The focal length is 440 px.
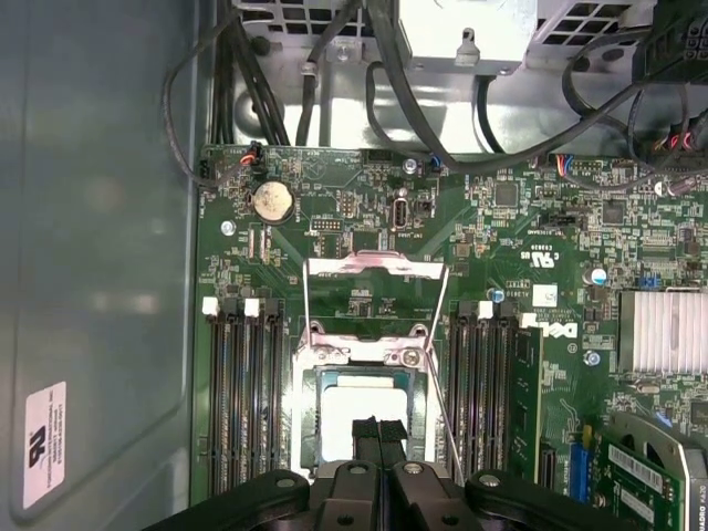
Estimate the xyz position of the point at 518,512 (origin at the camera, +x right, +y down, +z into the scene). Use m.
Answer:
(0.037, 0.055, 0.098)

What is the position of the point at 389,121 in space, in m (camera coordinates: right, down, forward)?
(0.020, -0.085, 0.248)

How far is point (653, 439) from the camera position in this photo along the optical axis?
0.599 ft

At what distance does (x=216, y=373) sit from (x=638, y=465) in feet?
0.666

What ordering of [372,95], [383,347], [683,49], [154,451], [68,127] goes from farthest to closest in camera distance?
[372,95] → [383,347] → [154,451] → [683,49] → [68,127]

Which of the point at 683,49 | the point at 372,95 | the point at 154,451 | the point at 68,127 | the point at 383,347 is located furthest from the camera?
the point at 372,95

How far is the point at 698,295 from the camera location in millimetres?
230

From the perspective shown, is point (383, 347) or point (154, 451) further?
point (383, 347)

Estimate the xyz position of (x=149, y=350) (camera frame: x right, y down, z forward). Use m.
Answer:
(-0.088, 0.034, 0.188)

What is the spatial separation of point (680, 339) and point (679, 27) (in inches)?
5.94

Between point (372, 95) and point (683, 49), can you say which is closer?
point (683, 49)

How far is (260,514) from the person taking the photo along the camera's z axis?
0.314 ft

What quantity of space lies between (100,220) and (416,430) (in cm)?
17.9

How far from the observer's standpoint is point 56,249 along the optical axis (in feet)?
0.414

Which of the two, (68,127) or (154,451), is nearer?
(68,127)

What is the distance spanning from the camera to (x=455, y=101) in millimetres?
249

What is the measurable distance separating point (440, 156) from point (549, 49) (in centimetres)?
10.8

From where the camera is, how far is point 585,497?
0.226m

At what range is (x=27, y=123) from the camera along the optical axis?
0.113 meters

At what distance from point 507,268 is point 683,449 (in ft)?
0.353

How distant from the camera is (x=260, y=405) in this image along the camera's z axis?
0.759 ft

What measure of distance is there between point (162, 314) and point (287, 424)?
87 millimetres

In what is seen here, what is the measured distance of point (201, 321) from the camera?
23.1cm
